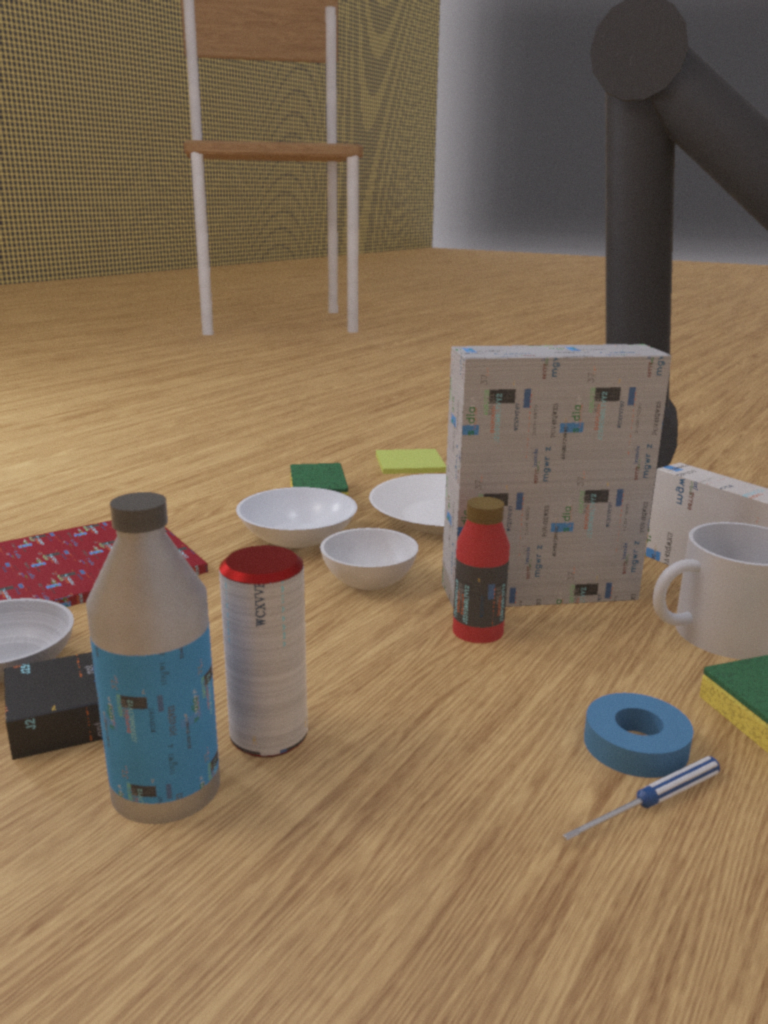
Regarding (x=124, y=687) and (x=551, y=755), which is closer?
(x=124, y=687)

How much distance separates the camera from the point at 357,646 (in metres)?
0.69

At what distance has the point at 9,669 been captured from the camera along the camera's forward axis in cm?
59.7

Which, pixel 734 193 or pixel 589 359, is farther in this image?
pixel 734 193

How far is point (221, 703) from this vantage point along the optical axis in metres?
0.61

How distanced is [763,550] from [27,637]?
2.059 feet

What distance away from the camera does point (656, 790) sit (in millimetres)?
513

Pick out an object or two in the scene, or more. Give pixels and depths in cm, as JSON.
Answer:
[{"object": "box", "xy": [51, 705], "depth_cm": 55.6}]

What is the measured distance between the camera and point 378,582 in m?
0.77

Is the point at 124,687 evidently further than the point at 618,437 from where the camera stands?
No

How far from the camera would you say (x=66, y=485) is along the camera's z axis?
105.9 centimetres

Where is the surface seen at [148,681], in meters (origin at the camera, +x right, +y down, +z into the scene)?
(-0.130, 0.093, 0.462)

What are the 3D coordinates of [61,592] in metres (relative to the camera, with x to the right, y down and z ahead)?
(-0.291, 0.073, 0.757)

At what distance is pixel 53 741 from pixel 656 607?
46.8 centimetres

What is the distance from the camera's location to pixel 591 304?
286.4 cm

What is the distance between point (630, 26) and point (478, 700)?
63.3cm

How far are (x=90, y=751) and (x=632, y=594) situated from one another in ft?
1.59

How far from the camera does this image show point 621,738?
0.55 m
